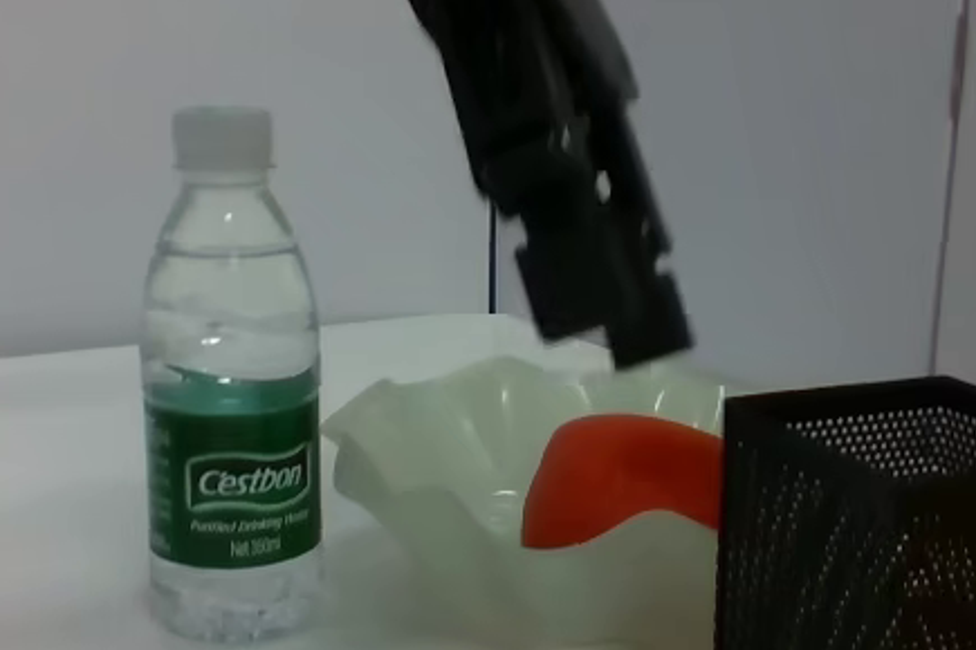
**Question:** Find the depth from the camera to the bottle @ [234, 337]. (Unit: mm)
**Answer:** Its depth is about 435 mm.

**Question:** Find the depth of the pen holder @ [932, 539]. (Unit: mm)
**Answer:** Its depth is about 294 mm.

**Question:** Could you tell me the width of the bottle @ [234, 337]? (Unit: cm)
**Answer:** It measures about 5.6 cm.

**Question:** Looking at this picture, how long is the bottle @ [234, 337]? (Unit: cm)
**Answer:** That's around 17.5 cm.

